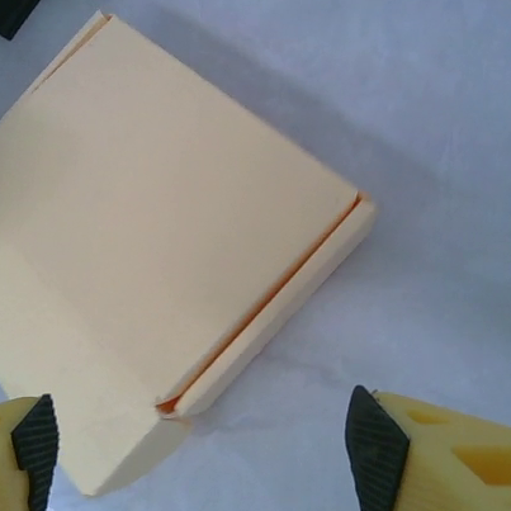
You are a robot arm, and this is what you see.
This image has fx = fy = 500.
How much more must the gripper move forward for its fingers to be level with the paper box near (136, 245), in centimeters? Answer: ~9.8 cm
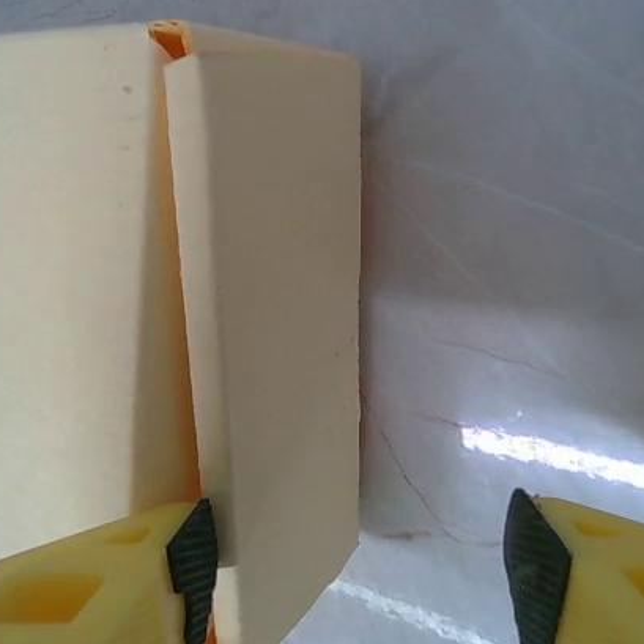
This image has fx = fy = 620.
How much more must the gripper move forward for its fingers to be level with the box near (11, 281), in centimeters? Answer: ~2.0 cm
